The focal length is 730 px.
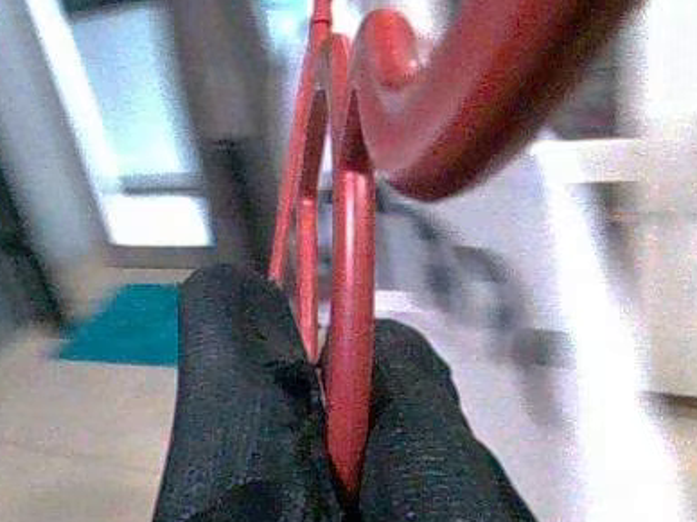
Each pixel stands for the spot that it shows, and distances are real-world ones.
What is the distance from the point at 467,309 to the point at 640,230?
0.716 metres

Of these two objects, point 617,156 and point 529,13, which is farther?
point 617,156

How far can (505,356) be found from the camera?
441 mm

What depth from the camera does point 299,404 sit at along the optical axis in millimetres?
67

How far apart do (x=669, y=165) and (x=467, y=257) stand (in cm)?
69.7

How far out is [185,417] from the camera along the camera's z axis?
0.067 m

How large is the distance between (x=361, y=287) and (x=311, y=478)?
0.070 ft

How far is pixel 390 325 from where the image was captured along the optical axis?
0.294ft

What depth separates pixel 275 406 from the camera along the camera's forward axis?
66 mm

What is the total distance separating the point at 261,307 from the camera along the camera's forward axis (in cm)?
8.1

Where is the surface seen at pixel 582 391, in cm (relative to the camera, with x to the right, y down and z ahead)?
(11.9, 6.8, 39.0)

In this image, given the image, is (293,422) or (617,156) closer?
(293,422)

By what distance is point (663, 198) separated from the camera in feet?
3.455

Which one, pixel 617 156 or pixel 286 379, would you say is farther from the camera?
pixel 617 156

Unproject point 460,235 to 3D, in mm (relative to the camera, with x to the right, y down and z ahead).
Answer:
(65, -15, 442)

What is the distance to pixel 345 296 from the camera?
0.075 m
